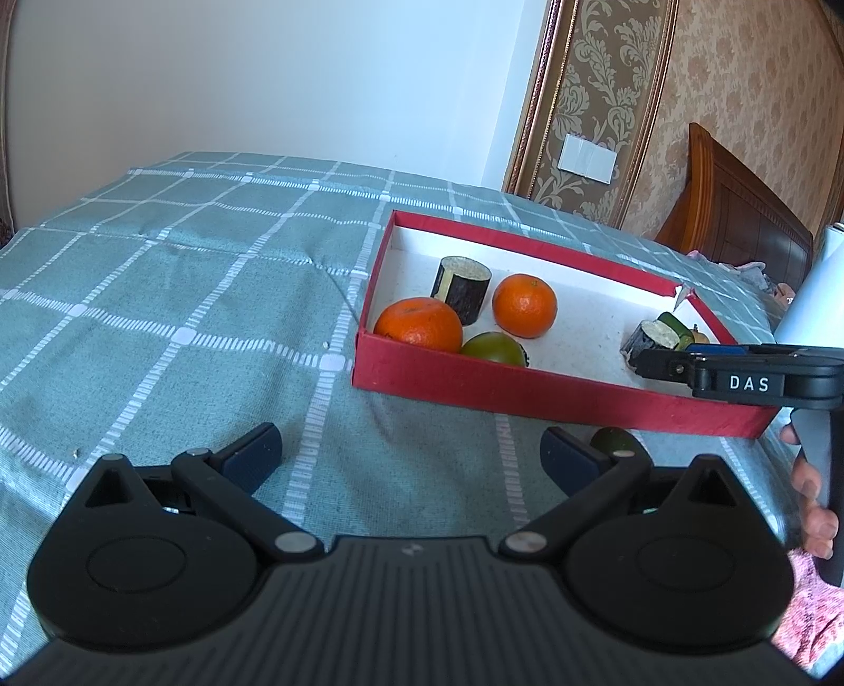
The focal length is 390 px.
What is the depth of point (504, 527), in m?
0.139
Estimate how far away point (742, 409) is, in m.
0.187
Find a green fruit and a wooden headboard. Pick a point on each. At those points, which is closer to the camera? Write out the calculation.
Green fruit: pixel (494, 346), depth: about 18.9 cm
Wooden headboard: pixel (725, 215), depth: about 96.3 cm
Depths: 18.9 < 96.3
Closer to the camera: green fruit
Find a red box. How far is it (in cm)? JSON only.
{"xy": [578, 379], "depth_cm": 17.5}
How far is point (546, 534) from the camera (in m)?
0.062
